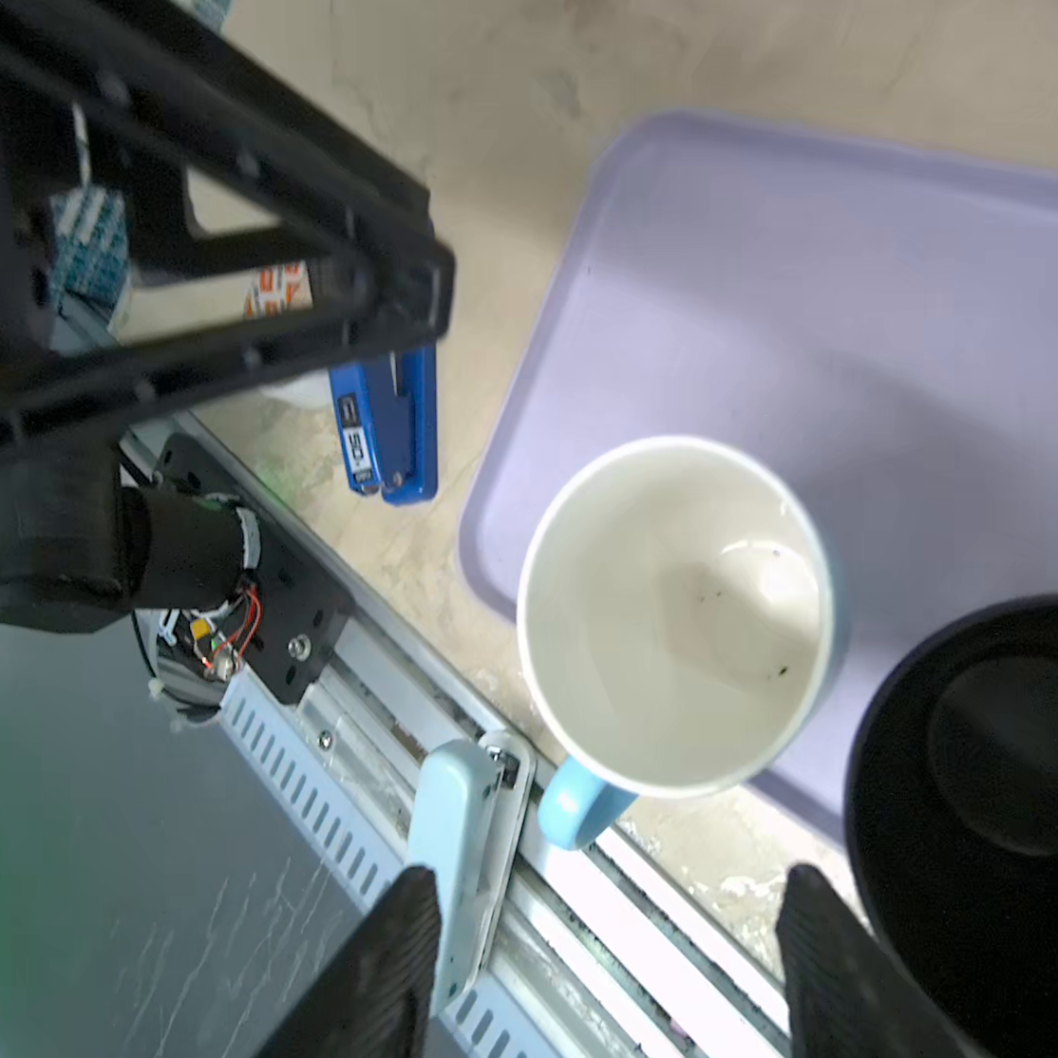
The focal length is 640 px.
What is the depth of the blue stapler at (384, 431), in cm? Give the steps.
Real span ≈ 4.7 cm
Edge pixels: (340, 439), (436, 422)
Span in pixels = √((436 − 340)² + (439 − 422)²) = 97 px
Distance = focal length × real span / span in pixels = 640 × 4.7 / 97 = 31.0 cm
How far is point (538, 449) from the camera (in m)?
0.302
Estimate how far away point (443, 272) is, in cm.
10.5
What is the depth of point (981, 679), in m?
0.211
